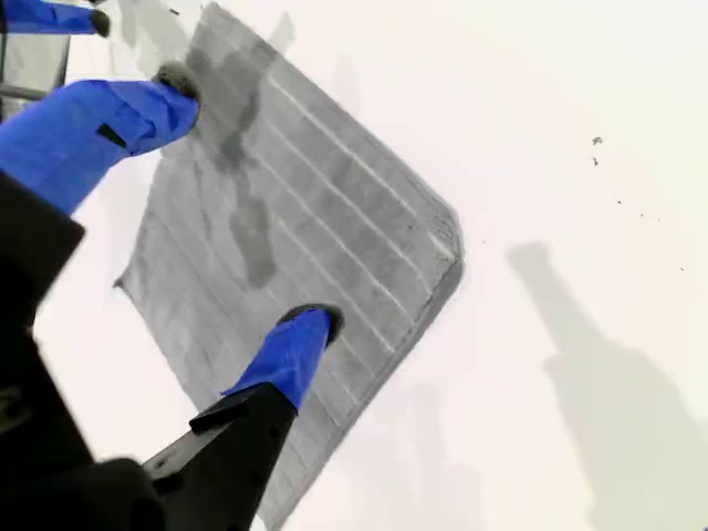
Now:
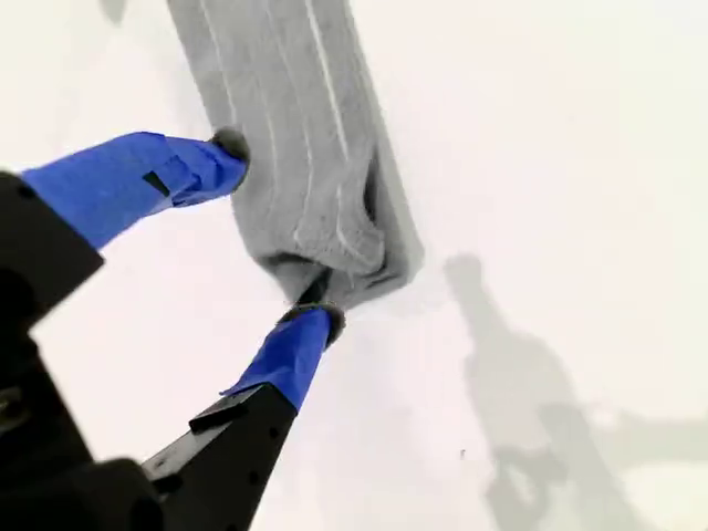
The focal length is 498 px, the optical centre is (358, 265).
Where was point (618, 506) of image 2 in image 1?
out of view
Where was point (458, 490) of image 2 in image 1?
out of view
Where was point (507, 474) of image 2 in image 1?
out of view
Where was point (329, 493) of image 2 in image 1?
out of view
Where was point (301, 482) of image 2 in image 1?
out of view
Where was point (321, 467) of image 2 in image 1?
out of view
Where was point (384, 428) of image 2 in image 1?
out of view
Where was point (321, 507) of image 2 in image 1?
out of view
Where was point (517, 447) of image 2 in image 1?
out of view
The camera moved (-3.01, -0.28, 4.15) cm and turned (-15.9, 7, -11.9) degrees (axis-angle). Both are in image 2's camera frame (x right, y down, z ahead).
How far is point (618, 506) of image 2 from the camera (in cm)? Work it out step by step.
Same point in image 1: out of view, so can't triangulate
Depth by eye ~ 20.7 cm
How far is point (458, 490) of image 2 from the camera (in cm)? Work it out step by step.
Same point in image 1: out of view, so can't triangulate
Depth by eye ~ 24.7 cm
